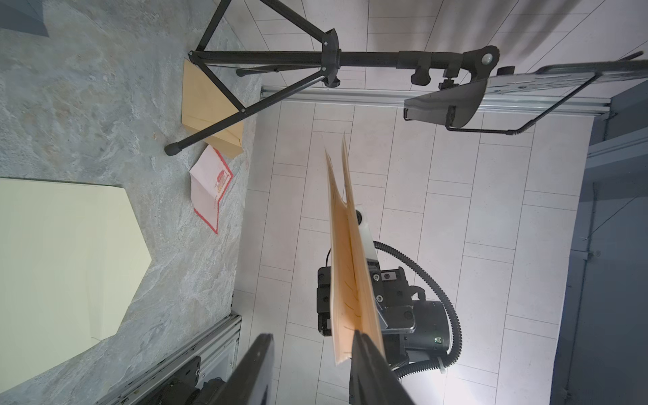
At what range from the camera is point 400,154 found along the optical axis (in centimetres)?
68.9

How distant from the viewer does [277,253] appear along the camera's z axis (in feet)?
2.496

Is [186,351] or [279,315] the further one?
[279,315]

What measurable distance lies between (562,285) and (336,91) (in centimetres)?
80.8

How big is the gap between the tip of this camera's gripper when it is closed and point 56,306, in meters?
0.378

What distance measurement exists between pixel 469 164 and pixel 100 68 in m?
0.810

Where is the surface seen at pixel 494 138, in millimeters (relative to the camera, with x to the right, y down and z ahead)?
(510, -196, 638)

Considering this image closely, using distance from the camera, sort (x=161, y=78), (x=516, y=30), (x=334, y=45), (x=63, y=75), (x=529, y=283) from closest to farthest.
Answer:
(x=63, y=75)
(x=334, y=45)
(x=161, y=78)
(x=516, y=30)
(x=529, y=283)

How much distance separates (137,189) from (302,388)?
724 mm

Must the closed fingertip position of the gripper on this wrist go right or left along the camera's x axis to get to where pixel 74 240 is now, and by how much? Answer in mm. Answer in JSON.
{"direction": "left", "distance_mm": 310}

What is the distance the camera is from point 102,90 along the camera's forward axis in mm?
300

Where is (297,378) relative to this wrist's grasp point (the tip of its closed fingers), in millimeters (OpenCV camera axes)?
(-56, 457, 643)

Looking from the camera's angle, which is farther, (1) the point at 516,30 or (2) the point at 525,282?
(2) the point at 525,282

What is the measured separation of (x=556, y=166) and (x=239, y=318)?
1.022 m

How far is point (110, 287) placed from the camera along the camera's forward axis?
0.343 m

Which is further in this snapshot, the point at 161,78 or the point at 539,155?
the point at 539,155

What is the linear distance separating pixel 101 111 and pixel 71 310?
251mm

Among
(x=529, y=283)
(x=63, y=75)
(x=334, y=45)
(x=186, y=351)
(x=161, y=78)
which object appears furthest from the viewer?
(x=529, y=283)

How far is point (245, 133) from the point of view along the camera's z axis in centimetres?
65.7

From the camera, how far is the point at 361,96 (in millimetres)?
696

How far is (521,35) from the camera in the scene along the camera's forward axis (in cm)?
44.9

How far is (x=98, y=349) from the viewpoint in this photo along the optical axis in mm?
338

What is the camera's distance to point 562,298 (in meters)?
0.602

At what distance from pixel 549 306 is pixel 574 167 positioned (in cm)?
35.5

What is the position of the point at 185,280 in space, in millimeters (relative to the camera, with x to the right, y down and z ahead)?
(-284, 139, 497)

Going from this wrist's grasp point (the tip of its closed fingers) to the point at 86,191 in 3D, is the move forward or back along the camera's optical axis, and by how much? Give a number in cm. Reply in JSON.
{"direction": "forward", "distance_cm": 20.2}

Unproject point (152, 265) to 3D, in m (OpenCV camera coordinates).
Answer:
(-0.294, 0.088, 0.411)
